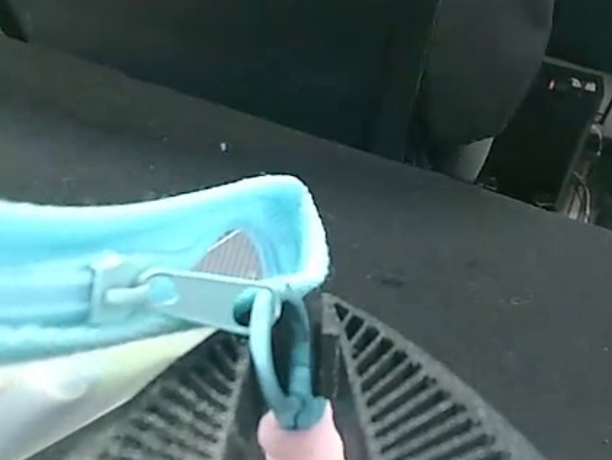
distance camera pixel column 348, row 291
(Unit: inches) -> about 13.5 in
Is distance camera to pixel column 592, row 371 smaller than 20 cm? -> no
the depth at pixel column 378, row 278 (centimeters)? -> about 35.1 cm
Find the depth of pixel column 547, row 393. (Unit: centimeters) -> about 30.1 cm
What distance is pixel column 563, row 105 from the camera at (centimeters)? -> about 104.4 cm
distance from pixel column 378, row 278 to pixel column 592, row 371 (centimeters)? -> about 11.4 cm
